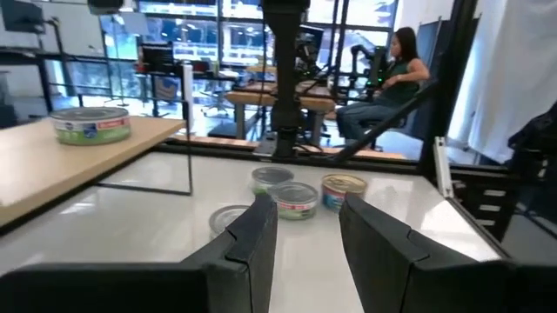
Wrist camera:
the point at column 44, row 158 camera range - 28.6 cm.
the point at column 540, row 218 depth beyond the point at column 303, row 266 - 181.9 cm.
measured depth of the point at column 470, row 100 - 289.5 cm.
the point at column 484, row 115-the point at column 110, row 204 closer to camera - The point at column 110, row 204.
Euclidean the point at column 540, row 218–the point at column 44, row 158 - 301.3 cm.
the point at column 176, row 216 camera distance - 47.3 cm.
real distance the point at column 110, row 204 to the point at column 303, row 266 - 35.6 cm.
